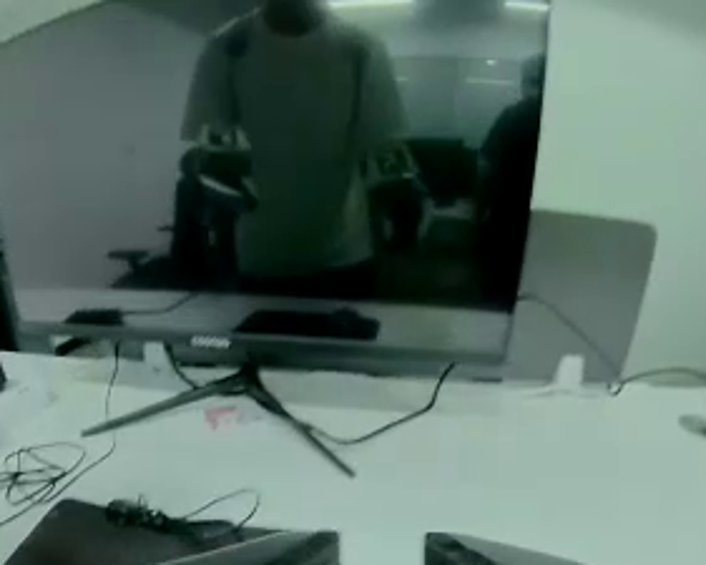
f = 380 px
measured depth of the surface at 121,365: 57 centimeters
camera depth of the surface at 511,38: 29 centimeters
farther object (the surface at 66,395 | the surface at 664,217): the surface at 664,217
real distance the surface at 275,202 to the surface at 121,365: 43 centimeters
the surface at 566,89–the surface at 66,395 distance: 101 centimeters
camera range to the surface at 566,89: 66 centimeters
